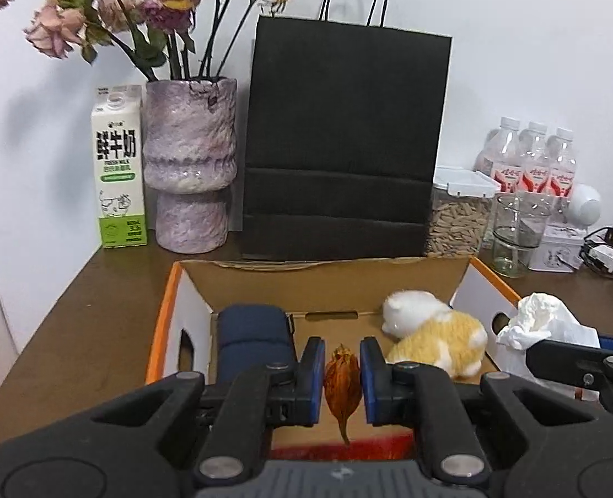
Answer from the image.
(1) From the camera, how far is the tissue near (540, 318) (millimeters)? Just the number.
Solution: 173
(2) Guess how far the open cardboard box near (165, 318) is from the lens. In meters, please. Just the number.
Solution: 0.312
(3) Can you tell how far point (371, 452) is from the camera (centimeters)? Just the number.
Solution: 22.0
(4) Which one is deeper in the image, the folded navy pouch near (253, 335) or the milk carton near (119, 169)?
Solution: milk carton
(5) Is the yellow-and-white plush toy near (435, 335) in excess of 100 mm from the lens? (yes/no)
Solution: yes
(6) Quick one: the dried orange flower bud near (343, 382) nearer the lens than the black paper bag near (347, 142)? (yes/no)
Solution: yes
